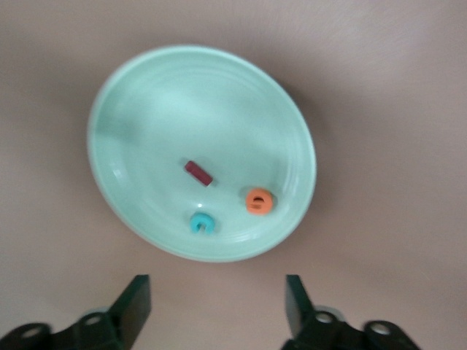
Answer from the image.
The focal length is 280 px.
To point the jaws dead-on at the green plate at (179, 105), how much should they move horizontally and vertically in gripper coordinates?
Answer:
left 3.9 cm; up 11.8 cm
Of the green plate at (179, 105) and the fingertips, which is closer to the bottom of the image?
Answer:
the fingertips
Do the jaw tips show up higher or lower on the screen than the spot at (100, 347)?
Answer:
higher
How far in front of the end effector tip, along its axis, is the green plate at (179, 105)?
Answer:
9.3 cm
